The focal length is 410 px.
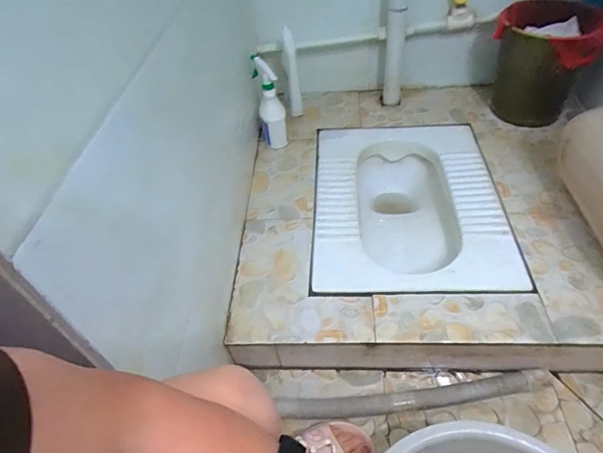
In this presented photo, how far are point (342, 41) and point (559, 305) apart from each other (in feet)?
2.794

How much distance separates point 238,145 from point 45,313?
68.2 cm

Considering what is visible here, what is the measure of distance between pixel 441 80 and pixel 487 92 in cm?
13.9

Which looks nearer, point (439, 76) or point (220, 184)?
point (220, 184)

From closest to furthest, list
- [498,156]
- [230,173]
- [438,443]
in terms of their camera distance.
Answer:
[438,443] < [230,173] < [498,156]

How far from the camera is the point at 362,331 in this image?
720 mm

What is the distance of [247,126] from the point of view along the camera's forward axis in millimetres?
1023

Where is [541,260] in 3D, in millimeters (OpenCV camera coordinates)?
(465, 65, 785)

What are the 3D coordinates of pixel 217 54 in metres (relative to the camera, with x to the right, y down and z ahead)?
(-0.177, -0.361, 0.855)

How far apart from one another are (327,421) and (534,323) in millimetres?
393

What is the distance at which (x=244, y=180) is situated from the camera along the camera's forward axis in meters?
0.943

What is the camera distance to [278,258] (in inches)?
33.26

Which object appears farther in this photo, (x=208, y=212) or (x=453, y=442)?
(x=208, y=212)

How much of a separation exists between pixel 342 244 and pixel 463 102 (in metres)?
0.625

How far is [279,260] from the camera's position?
0.842 m

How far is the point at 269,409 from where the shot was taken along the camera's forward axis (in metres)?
0.346

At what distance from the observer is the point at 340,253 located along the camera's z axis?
848 mm

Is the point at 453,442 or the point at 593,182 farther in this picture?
the point at 593,182

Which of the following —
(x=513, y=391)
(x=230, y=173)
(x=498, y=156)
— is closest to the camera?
(x=513, y=391)

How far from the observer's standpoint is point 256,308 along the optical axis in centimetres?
77.1

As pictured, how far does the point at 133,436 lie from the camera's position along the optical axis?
0.234 meters

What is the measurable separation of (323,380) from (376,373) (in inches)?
3.95

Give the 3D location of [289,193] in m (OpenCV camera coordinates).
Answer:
(-0.027, -0.079, 0.969)
